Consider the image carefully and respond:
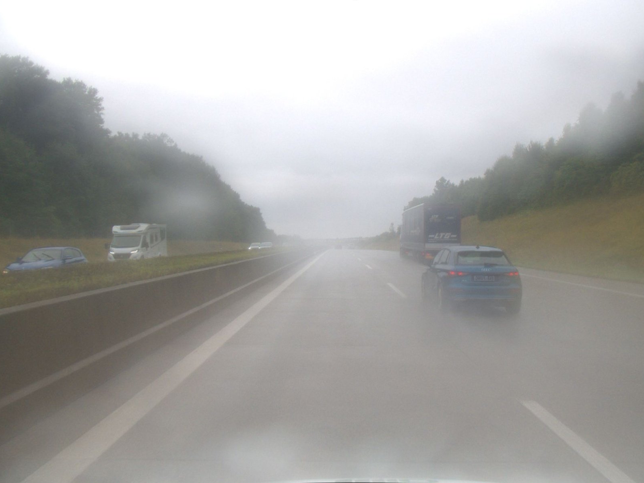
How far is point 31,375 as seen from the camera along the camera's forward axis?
5480mm

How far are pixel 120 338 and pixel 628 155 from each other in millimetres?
61016

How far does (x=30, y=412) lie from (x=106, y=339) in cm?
199

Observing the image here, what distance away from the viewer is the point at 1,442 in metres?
4.87

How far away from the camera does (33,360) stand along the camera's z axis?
554 cm

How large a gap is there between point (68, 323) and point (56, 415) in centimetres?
97

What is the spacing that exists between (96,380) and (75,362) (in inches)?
12.8

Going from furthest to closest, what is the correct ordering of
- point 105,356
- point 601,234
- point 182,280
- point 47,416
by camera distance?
point 601,234
point 182,280
point 105,356
point 47,416

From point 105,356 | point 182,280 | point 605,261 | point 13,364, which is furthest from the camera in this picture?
point 605,261

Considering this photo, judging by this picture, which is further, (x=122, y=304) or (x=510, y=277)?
(x=510, y=277)

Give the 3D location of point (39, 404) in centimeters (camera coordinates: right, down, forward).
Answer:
(-233, 128, 548)

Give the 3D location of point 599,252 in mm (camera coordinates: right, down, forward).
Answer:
(17394, 646, 40003)

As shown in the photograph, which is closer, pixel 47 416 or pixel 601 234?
pixel 47 416

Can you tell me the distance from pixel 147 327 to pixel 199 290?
9.33 ft

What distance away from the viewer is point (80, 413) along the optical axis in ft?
19.3

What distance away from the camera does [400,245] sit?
143 ft

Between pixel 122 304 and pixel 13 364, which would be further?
pixel 122 304

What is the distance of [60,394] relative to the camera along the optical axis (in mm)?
5819

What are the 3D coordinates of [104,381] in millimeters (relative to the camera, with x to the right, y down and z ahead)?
(-2259, 1388, 6872)

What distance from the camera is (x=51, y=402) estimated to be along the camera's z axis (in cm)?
572

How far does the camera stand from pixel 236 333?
35.7 feet

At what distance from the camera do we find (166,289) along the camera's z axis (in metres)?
10.0

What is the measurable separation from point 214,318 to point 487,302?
5156mm
